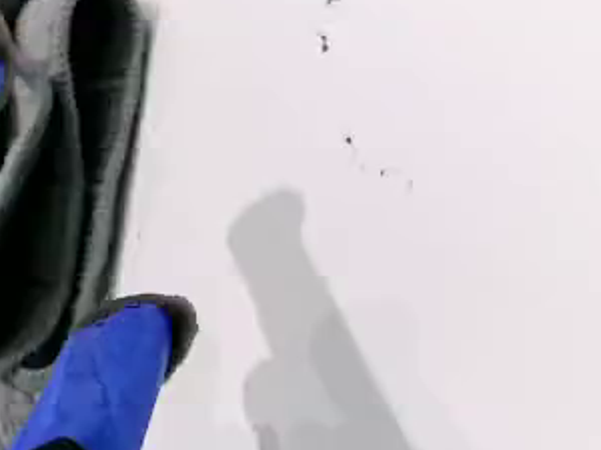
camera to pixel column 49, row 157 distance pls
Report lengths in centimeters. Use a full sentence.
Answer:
The estimated depth of pixel column 49, row 157 from the camera is 17.7 centimetres.
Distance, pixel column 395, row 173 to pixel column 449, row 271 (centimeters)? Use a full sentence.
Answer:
distance from pixel column 395, row 173 to pixel column 449, row 271 is roughly 1.8 centimetres
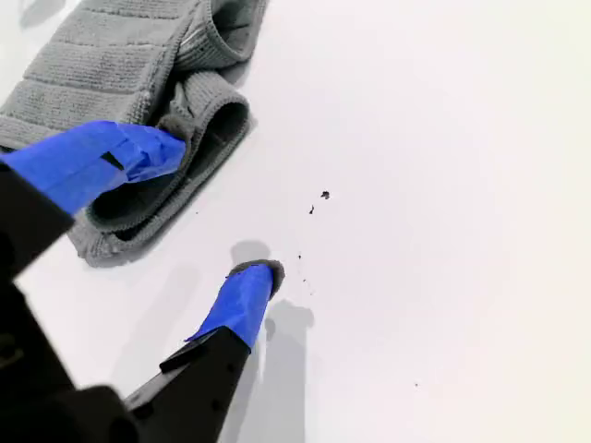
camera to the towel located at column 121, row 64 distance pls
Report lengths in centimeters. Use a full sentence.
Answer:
The estimated depth of the towel located at column 121, row 64 from the camera is 18.7 centimetres.
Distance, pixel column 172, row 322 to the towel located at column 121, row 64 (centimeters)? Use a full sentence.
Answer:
distance from pixel column 172, row 322 to the towel located at column 121, row 64 is roughly 11.6 centimetres
